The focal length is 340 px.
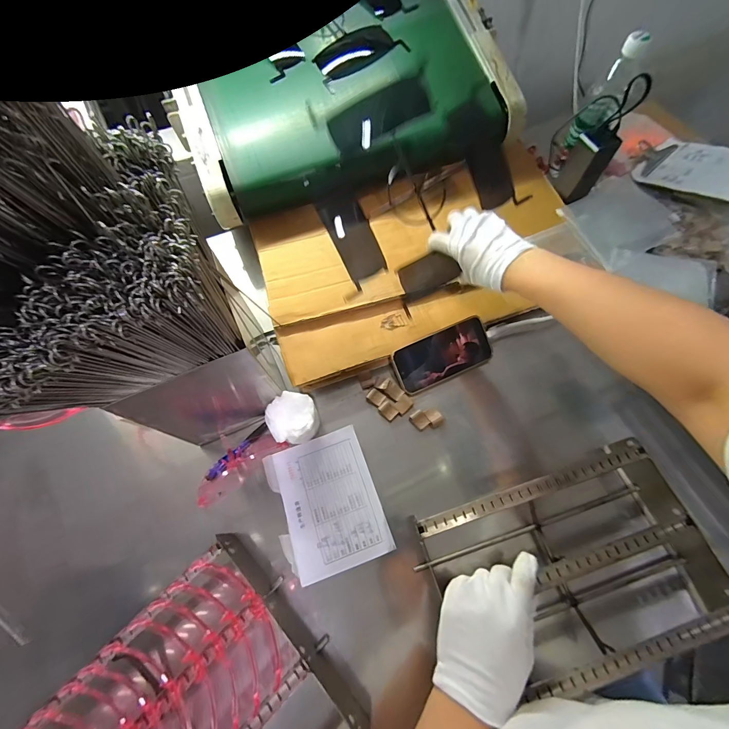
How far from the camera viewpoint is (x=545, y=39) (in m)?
0.789

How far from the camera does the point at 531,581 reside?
14.03 inches

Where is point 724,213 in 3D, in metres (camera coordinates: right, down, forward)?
(0.639, -0.269, 0.607)

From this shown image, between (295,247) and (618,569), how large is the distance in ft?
2.183

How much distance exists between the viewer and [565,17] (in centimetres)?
72.4

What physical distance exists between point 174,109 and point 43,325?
0.571 m

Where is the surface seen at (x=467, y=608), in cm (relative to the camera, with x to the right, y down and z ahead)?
(10.2, 24.2, 34.0)

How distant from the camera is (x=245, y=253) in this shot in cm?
70.8

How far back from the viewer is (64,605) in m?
0.446

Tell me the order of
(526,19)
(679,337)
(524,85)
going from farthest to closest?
1. (524,85)
2. (526,19)
3. (679,337)

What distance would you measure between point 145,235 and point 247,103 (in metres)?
0.516

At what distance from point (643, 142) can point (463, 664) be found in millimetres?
964

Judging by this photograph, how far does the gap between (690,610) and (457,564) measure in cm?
27.2

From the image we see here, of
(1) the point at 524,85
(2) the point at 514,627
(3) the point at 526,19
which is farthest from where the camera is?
(1) the point at 524,85

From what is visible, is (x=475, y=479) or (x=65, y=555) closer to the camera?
(x=65, y=555)

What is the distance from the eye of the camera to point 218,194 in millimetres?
572

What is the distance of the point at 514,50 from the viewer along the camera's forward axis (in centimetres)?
86.3

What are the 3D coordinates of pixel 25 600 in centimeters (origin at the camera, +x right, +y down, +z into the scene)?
(-43.2, 30.0, 43.5)

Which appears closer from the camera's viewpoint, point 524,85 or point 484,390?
point 484,390

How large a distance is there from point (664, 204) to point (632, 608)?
67.9 centimetres

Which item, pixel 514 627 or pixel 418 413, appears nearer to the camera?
pixel 514 627

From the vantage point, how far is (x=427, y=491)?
2.860 ft

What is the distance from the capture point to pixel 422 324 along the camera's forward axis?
558mm
